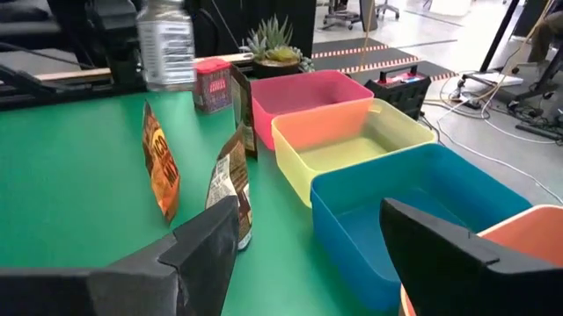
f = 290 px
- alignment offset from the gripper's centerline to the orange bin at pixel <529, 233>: Right: 20.4 cm, then down: 9.3 cm.
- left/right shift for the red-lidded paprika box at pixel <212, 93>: Left: 13.9 cm.
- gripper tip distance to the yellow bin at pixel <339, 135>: 35.0 cm.
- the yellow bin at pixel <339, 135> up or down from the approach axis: Down.
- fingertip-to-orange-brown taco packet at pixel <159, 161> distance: 22.5 cm.
